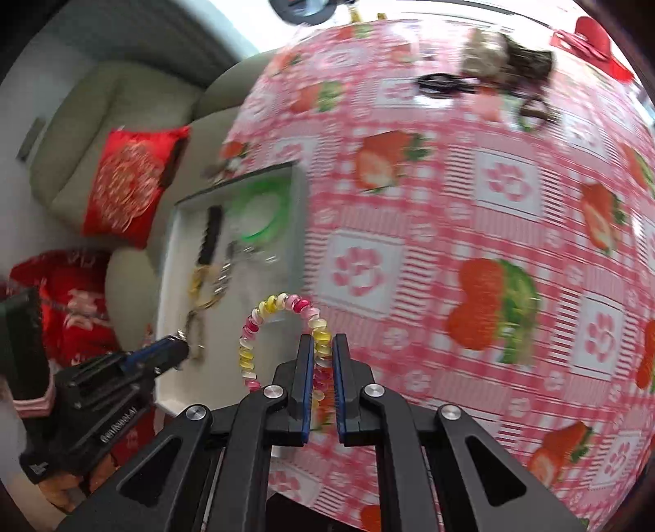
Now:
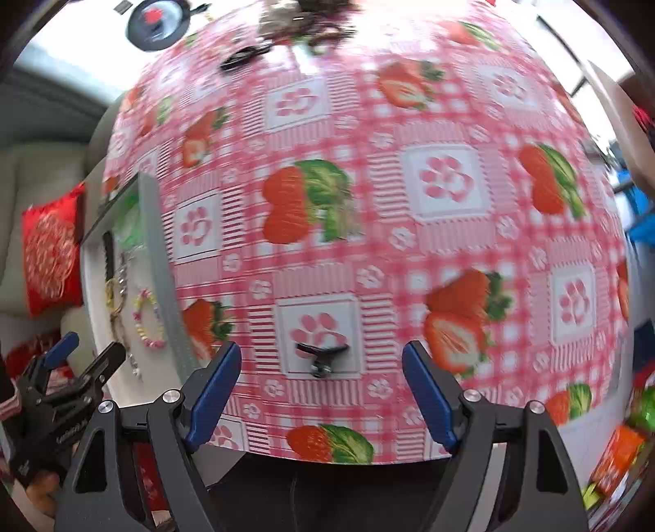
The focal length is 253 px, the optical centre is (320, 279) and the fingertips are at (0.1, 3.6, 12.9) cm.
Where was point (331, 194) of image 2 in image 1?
[522, 315]
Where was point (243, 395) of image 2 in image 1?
[339, 463]
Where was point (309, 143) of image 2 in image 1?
[517, 245]
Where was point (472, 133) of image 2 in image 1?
[628, 296]
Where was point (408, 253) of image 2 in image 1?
[551, 396]
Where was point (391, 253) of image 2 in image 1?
[541, 391]
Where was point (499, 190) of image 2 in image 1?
[624, 358]
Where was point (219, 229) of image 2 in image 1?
[391, 292]
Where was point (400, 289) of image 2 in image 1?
[532, 423]
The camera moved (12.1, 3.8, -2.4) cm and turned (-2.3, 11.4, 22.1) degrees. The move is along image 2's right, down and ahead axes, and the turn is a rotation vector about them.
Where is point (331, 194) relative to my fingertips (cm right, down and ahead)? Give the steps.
Same point in image 1: (522, 315)
Lens distortion: too large to triangulate
Depth ≈ 21.2 cm
Right of the camera ≈ 0.9 cm
Down from the camera ≈ -7.4 cm
From the fingertips = (right, down, depth) - fingertips = (0.9, -7.4, 21.2) - (0.1, 3.6, 12.9) = (0.8, -11.0, 8.3) cm
Would the fingertips close on that exact spot? no
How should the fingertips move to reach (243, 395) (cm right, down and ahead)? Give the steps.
Same point in image 1: (339, 463)
Lens distortion: too large to triangulate
Depth ≈ 23.0 cm
Right of the camera ≈ -7.9 cm
Down from the camera ≈ 11.8 cm
From the fingertips = (right, down, depth) - fingertips = (-7.9, 11.8, 23.0) - (0.1, 3.6, 12.9) = (-8.0, 8.2, 10.1) cm
Would the fingertips close on that exact spot? no
